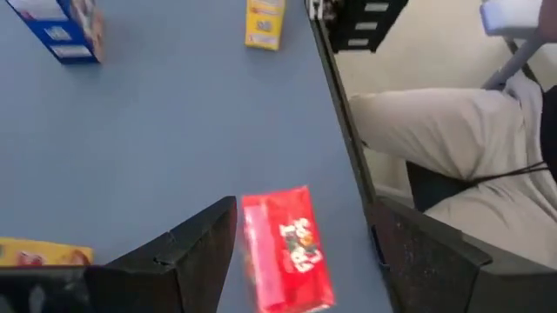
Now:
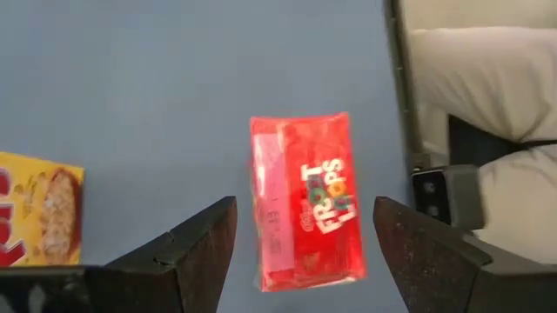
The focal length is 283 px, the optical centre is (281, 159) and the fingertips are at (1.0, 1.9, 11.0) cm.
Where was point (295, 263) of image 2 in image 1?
[283, 298]
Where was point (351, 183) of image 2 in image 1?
[316, 235]
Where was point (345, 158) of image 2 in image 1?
[309, 217]
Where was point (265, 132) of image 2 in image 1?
[252, 204]
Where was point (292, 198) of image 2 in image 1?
[276, 250]
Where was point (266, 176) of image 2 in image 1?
[256, 235]
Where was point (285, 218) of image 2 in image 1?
[273, 265]
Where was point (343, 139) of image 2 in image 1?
[306, 204]
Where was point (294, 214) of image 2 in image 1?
[278, 261]
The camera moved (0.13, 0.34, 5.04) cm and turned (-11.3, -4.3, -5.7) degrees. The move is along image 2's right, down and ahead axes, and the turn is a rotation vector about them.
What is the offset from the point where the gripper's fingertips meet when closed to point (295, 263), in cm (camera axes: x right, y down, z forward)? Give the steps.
In image 1: (283, 298)
Lens distortion: small
Corrected for the turn = (283, 298) rotated by (11.3, 4.3, 5.7) degrees = (293, 235)
Shift in y = 235 - 263 = -28 px
Pixels from centre = 235 - 159 = 76 px
Depth = (focal length * move down - pixels from centre * move ahead) / shift = (283 * 0.34 - 76 * 5.04) / (-28) = (96.22 - 383.04) / (-28) = -286.82 / (-28) = 10.2 cm
Right of the camera = (x - centre x) * depth / focal length = (295 - 281) * 10.2 / 283 = 0.5 cm
Down from the camera = (y - centre y) * depth / focal length = (263 - 159) * 10.2 / 283 = 3.7 cm
From the fingertips = (right, down, depth) - fingertips = (0.5, 3.7, 10.2) - (1.0, 1.9, 11.0) = (-0.5, 1.8, -0.8) cm
Would the fingertips close on that exact spot? maybe
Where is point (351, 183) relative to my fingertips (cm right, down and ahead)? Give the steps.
In image 1: (316, 235)
Lens distortion: small
Corrected for the turn = (316, 235) rotated by (11.3, 4.3, 5.7) degrees = (331, 182)
Shift in x = 331 - 351 = -20 px
Pixels from centre = 331 - 281 = 50 px
Depth = (focal length * move right - pixels from centre * move ahead) / shift = (283 * 0.13 - 50 * 5.04) / (-20) = (36.79 - 252) / (-20) = -215.21 / (-20) = 10.8 cm
Right of the camera = (x - centre x) * depth / focal length = (351 - 281) * 10.8 / 283 = 2.7 cm
Down from the camera = (y - centre y) * depth / focal length = (183 - 159) * 10.8 / 283 = 0.9 cm
From the fingertips = (right, down, depth) - fingertips = (2.7, 0.9, 10.8) - (1.0, 1.9, 11.0) = (1.7, -1.0, -0.2) cm
Would the fingertips close on that exact spot? yes
